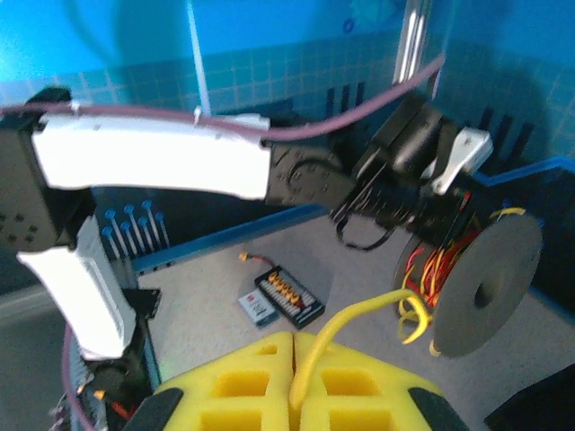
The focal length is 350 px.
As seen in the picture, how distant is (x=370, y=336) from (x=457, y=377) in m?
0.15

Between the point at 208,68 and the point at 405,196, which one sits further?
the point at 208,68

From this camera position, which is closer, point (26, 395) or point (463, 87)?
point (26, 395)

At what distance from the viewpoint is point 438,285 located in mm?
398

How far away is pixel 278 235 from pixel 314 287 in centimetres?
18.1

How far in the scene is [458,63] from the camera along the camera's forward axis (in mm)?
745

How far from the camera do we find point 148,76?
23.95 inches

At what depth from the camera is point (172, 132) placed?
27.2cm

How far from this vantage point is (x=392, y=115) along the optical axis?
292 millimetres

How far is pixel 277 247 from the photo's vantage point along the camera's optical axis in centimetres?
82.0

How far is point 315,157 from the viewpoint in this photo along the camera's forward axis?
11.30 inches

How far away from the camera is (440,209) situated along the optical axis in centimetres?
37.2

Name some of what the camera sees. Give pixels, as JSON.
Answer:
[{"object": "yellow cable", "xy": [346, 319]}]

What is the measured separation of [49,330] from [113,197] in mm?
273

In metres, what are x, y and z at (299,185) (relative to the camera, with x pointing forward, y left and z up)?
(0.296, -0.009, 0.028)

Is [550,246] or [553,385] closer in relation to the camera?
[553,385]

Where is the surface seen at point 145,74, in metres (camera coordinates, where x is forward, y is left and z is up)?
(0.604, 0.247, 0.251)

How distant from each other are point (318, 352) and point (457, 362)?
2.069 feet
